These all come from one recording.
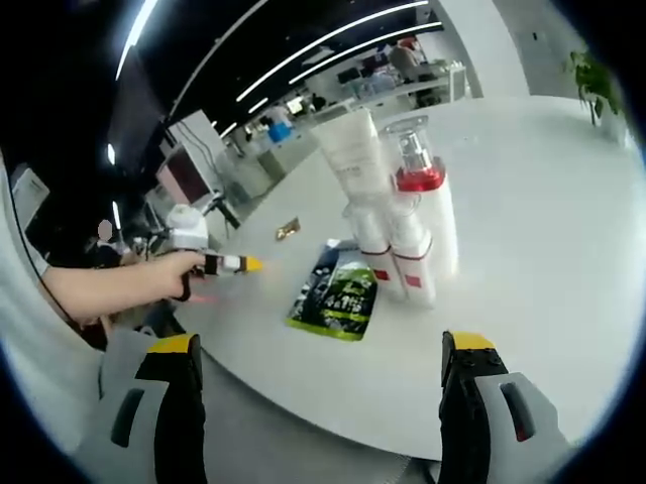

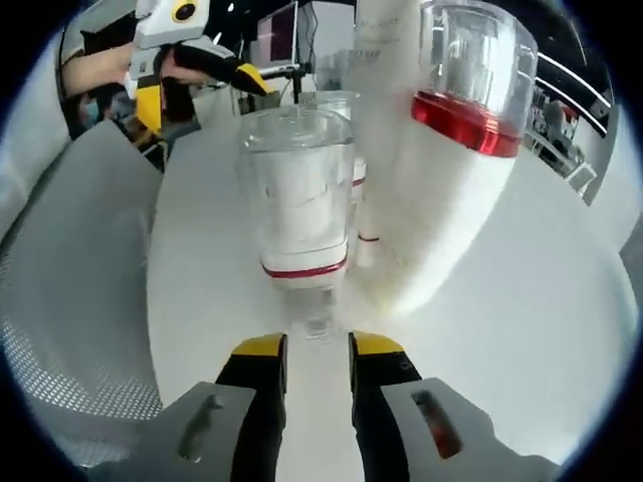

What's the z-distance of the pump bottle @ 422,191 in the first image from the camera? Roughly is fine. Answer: 141 millimeters
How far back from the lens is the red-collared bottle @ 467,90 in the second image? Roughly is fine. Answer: 40 millimeters
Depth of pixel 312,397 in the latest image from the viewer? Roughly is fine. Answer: 102 millimeters
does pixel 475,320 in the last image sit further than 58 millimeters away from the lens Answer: Yep
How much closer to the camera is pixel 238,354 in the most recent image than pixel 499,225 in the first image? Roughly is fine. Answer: 125 millimeters
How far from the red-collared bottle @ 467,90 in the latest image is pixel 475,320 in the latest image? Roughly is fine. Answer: 155 millimeters
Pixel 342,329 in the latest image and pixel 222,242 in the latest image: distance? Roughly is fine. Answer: 132 millimeters
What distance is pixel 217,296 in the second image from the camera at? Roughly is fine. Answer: 148 millimeters
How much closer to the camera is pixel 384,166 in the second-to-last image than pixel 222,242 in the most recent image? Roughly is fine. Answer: 31 millimeters
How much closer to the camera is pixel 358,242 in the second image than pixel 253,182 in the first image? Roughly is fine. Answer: 3432 millimeters
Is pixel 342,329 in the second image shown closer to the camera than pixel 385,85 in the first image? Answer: Yep
